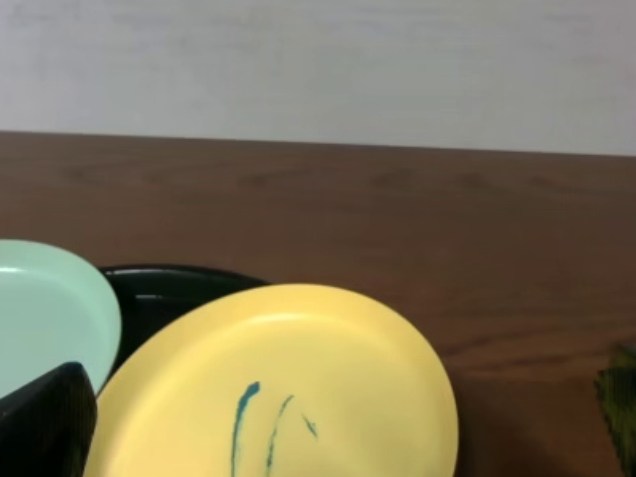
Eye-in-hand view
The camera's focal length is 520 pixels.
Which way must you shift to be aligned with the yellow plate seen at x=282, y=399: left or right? left
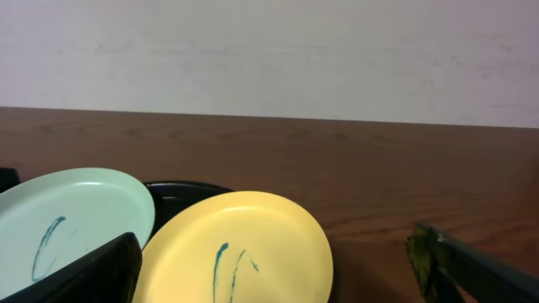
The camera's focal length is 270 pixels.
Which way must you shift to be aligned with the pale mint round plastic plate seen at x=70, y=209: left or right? left
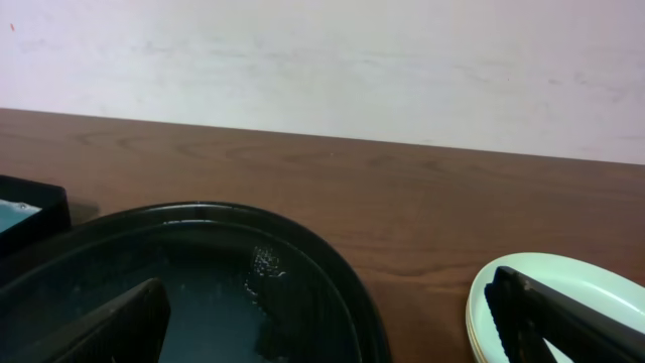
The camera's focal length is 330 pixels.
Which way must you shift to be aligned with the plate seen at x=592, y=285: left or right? right
